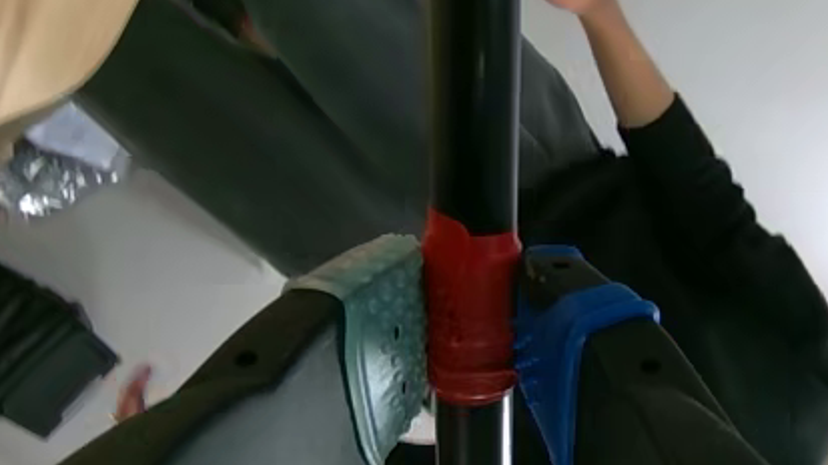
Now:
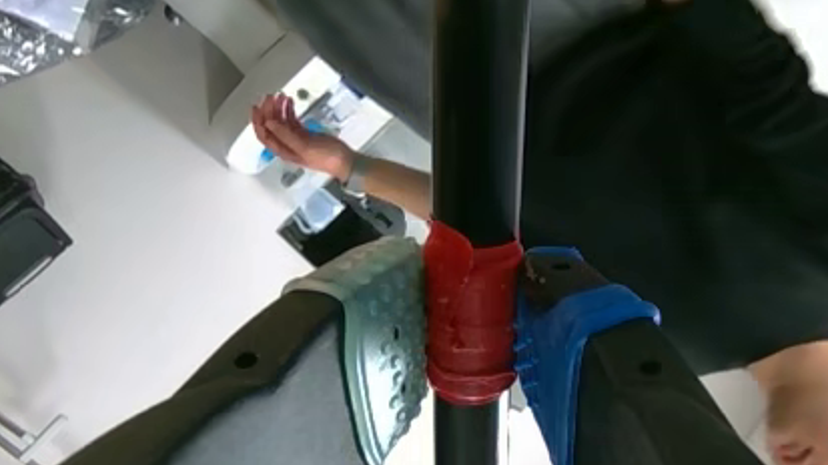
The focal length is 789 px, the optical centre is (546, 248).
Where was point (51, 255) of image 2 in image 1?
[100, 374]
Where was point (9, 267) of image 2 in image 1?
[62, 389]
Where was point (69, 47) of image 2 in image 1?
[106, 175]
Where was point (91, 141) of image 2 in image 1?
[132, 261]
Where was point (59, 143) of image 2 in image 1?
[102, 266]
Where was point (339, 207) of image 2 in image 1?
hidden
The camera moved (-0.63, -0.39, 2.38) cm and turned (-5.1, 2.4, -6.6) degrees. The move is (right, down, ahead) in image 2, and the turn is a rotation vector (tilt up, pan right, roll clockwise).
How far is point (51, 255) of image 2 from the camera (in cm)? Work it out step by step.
Match in image 1: (100, 374)
Lens distortion: small
Without the rotation = (100, 374) rotated by (5.1, -2.4, 6.6) degrees = (51, 250)
Shift in y = 250 − 255 = -5 px, too small to triangulate
Depth ≈ 202.4 cm
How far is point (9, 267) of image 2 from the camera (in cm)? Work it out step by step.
Match in image 1: (62, 389)
Lens distortion: too large to triangulate
Depth ≈ 197.2 cm
